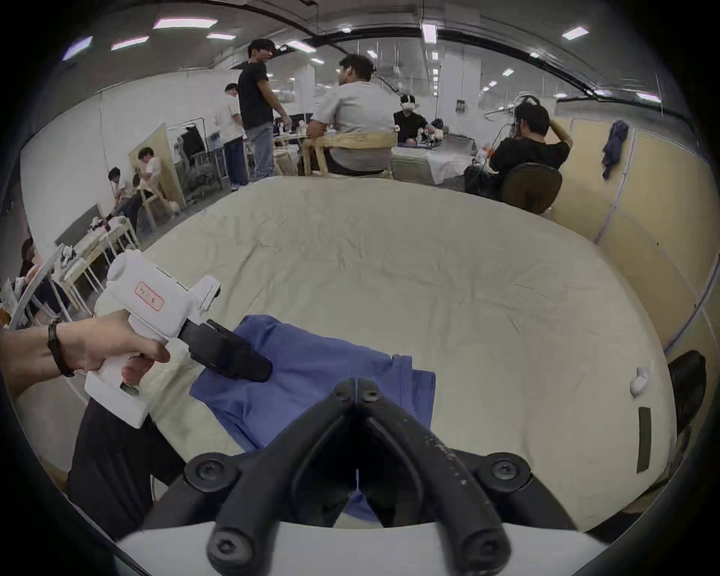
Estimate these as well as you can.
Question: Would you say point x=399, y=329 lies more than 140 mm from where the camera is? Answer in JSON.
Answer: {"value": true}

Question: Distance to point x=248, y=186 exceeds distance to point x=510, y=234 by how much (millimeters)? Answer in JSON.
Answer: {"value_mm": 378}

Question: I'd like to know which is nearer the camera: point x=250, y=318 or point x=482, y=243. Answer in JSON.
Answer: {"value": "point x=250, y=318"}

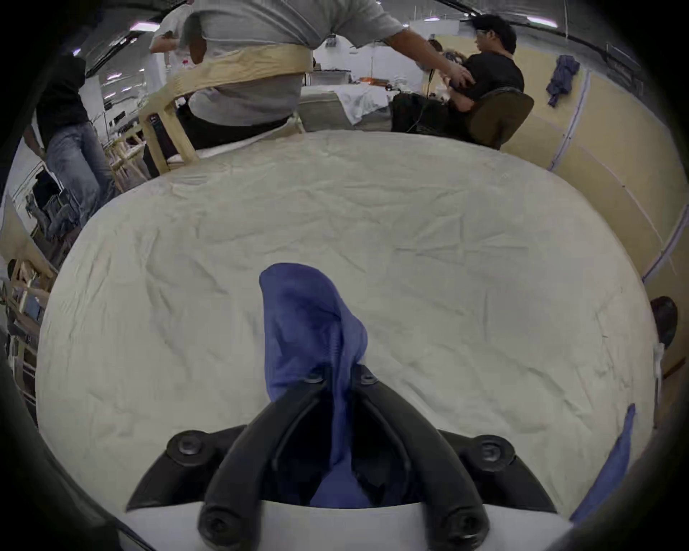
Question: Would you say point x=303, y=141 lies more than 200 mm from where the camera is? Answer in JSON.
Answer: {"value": true}

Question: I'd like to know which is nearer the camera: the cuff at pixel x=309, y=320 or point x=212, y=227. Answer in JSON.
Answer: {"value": "cuff at pixel x=309, y=320"}

